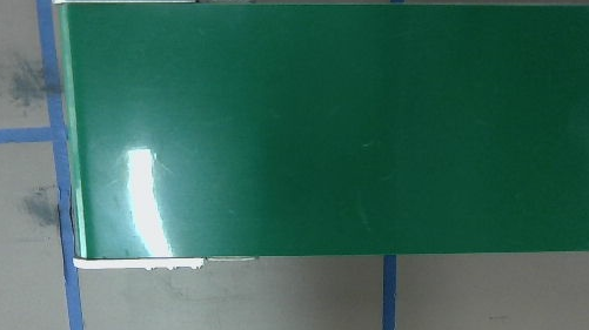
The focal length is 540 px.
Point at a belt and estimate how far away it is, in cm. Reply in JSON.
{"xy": [369, 125], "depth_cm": 33.1}
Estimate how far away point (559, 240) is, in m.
0.350
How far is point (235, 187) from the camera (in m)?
0.336
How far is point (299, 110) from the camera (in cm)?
32.8
